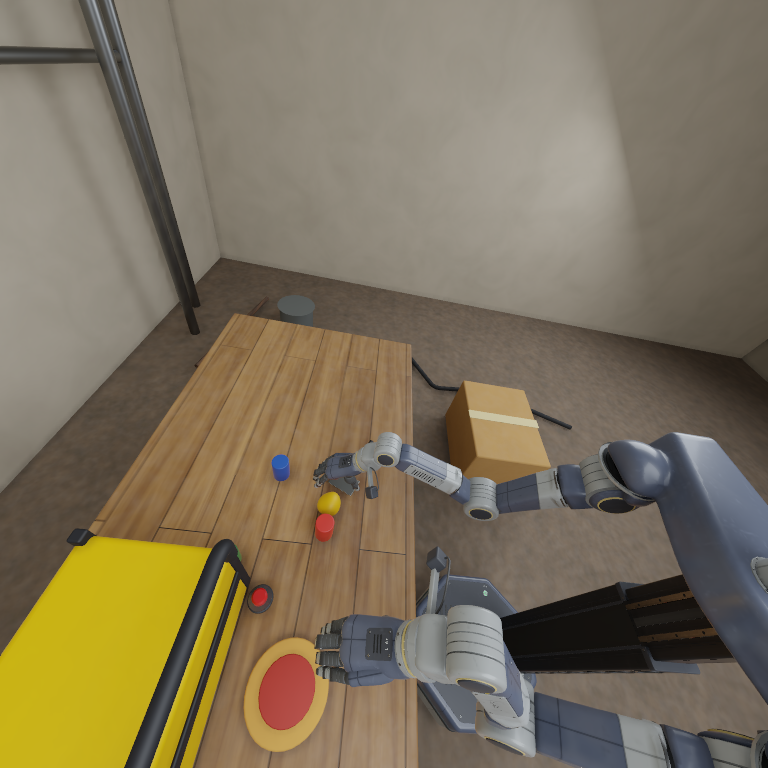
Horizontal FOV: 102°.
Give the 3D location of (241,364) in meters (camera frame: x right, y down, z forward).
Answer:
(-0.603, -0.082, 1.312)

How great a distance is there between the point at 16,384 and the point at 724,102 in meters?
4.882

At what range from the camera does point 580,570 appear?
1.803 meters

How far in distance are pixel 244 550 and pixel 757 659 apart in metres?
0.992

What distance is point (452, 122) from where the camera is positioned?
2.462 m

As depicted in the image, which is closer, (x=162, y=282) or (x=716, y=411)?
(x=162, y=282)

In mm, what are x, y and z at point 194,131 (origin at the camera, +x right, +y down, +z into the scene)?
(-1576, -2100, 2581)

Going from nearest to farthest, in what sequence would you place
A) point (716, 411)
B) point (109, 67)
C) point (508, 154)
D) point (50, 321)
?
1. point (109, 67)
2. point (50, 321)
3. point (508, 154)
4. point (716, 411)

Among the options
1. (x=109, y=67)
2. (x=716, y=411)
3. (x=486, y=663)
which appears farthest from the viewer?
(x=716, y=411)

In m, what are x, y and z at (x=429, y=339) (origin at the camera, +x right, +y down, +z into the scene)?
(0.447, -0.437, 3.050)

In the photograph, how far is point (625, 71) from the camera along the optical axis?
2.214 m

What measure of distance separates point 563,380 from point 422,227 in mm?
2023

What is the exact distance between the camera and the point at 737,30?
2.053 meters

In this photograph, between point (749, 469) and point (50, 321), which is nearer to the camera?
point (50, 321)

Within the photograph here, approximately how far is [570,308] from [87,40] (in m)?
4.298

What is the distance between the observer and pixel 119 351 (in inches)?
85.02

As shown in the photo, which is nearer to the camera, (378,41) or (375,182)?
(378,41)

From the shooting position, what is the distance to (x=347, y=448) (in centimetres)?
113.3

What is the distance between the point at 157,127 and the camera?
2172 millimetres

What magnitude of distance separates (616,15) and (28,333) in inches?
156.49

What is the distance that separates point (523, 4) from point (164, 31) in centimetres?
239.3

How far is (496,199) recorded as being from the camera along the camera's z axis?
9.301ft

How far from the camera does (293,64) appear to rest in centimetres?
227.1
